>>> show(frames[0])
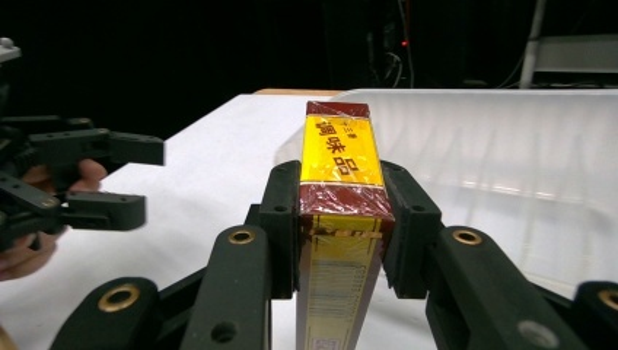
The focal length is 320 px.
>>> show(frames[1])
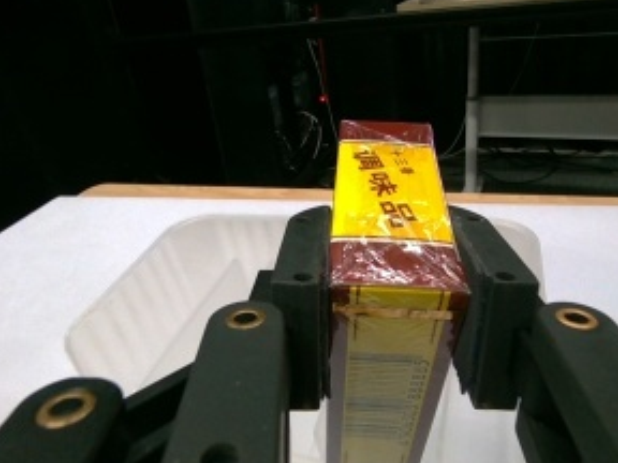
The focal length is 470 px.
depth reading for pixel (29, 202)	1381 millimetres
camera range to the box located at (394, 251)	82 millimetres
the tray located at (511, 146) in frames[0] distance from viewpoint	256 millimetres
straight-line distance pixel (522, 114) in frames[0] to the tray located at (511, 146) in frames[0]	27 millimetres
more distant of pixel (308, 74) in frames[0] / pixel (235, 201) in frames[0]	Pixel (308, 74) in frames[0]
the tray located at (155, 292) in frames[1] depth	306 millimetres
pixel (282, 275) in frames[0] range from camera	76 millimetres
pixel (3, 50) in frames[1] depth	1258 millimetres
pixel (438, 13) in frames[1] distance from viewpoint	1029 millimetres
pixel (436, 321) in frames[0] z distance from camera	68 millimetres
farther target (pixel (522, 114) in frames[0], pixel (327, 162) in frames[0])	Pixel (522, 114) in frames[0]
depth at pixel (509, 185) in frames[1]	1817 millimetres
